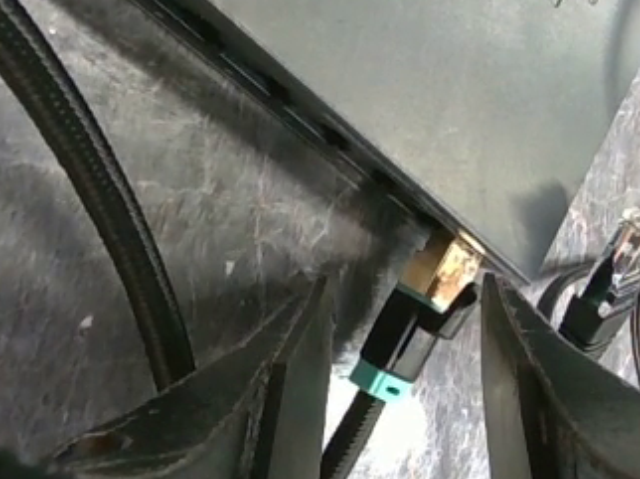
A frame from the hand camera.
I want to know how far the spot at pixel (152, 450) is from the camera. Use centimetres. Looks like 7.5 cm.
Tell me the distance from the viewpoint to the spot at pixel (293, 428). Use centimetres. About 10.0 cm from the camera.
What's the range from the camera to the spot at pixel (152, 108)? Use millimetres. The spot at pixel (152, 108) sits about 123 mm away.
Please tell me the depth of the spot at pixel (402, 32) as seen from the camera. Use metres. Somewhere near 0.117 m.
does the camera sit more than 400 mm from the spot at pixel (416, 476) No.
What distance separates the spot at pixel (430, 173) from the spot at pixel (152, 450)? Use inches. Around 2.8 in.
